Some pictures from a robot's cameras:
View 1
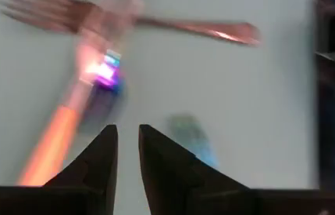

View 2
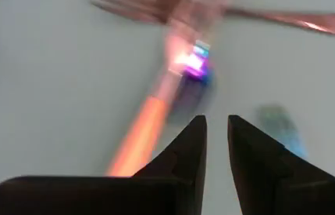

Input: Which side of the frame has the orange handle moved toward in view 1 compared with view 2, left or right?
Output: left
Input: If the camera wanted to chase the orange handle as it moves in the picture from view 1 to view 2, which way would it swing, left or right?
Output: right
